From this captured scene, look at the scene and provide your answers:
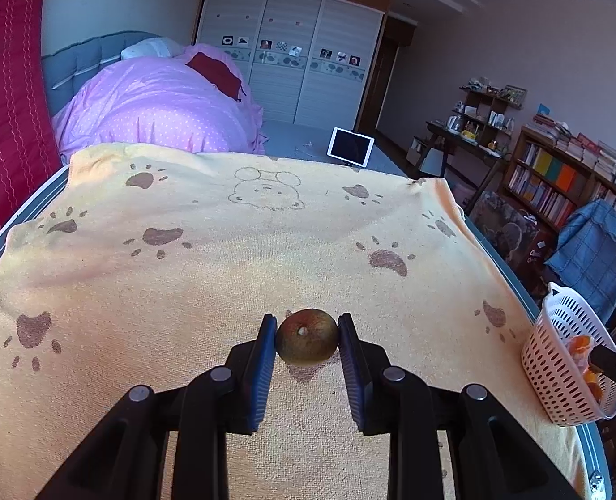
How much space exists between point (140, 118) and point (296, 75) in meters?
2.99

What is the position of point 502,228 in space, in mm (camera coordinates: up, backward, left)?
(154, -1577, -1364)

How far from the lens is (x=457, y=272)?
12.46 inches

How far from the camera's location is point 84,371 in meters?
0.13

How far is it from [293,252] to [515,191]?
235.7cm

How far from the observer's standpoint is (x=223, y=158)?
40.4cm

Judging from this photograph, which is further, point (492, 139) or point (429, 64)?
point (429, 64)

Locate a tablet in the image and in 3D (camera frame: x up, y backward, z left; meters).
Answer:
[350, 146], at (0.557, -1.406, -0.231)

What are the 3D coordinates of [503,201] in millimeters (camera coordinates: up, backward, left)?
(352, -1589, -1396)

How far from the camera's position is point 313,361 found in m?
0.11

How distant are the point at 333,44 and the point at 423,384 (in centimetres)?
387.7

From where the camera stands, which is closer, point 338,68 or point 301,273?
point 301,273

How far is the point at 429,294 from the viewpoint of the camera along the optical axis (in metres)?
0.27

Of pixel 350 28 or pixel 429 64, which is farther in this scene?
pixel 429 64

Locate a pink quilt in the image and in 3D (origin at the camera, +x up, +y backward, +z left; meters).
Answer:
(162, 104), at (0.516, -0.777, 0.512)

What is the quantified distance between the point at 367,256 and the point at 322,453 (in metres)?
0.20

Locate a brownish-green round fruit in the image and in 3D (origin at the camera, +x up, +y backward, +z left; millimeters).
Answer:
(308, 342), at (-39, -111, 0)

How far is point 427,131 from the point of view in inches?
125.91

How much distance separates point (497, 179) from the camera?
6.473 ft

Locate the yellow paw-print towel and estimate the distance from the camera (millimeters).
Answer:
(220, 269), 229 millimeters

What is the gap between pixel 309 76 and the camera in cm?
309.6
